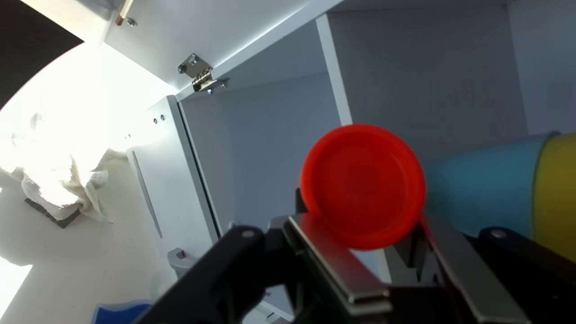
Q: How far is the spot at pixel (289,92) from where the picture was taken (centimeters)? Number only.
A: 47.4
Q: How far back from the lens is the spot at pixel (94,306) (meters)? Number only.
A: 0.636
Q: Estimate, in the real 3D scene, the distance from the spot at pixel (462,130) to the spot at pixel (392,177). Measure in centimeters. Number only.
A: 18.0
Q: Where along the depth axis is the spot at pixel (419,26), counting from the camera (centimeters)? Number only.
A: 23.5
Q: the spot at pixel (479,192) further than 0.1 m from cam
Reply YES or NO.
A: YES
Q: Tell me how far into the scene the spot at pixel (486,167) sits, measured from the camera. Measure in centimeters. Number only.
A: 15.7
